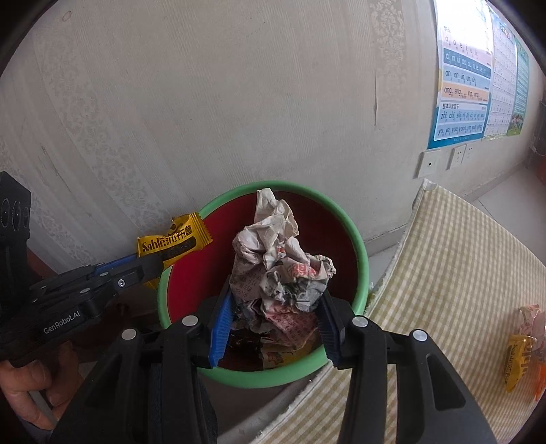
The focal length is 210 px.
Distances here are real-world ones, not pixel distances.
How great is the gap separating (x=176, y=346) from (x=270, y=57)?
32.8 cm

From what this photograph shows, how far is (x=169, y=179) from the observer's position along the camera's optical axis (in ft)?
1.059

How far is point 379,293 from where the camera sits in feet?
0.624

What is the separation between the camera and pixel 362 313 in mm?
167

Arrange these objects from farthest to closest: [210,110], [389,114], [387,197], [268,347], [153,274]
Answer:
[387,197] → [389,114] → [268,347] → [210,110] → [153,274]

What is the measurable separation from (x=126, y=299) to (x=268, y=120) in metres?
0.678

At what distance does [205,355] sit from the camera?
6.3 cm

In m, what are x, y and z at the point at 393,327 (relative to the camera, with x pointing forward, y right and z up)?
(0.166, 0.119, -0.096)

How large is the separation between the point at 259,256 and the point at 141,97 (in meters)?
0.291

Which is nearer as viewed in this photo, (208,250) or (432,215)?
(432,215)

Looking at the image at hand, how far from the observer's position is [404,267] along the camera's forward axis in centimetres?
20.1

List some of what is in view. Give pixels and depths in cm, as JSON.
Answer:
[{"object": "crumpled newspaper ball", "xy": [276, 266], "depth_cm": 9.4}, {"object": "green-rimmed bin", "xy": [355, 239], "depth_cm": 20.8}]

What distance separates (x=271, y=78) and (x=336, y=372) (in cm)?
36.8

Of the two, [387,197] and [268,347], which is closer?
[268,347]

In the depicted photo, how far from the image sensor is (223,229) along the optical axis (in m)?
0.315

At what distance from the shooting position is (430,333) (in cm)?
14.8

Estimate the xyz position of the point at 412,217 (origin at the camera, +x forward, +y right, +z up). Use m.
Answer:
(0.242, 0.191, 0.018)

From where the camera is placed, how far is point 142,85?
0.196 metres
